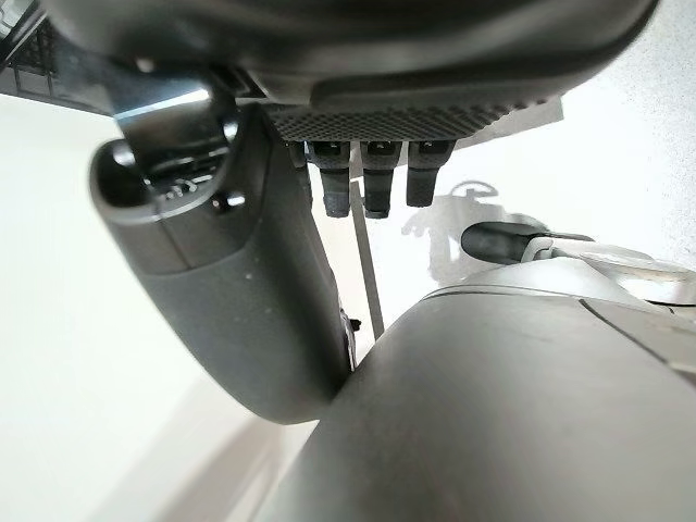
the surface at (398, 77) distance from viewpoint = 52 millimetres
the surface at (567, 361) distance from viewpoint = 91 millimetres
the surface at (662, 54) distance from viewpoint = 505 millimetres
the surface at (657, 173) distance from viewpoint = 519 millimetres
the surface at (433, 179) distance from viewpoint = 156 millimetres
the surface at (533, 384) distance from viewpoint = 78 millimetres
